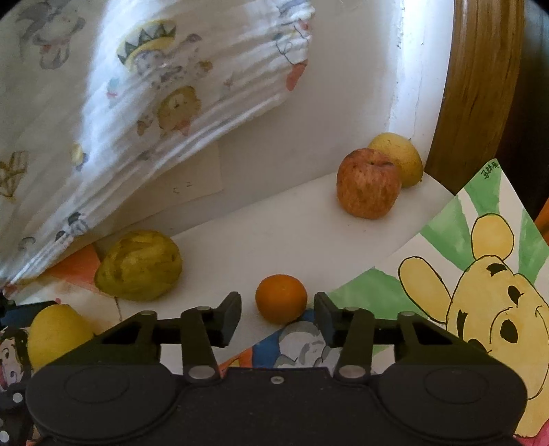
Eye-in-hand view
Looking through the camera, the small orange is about 15.6 cm away.
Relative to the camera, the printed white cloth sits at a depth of 10.5 cm.
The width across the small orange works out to 3.3 cm.
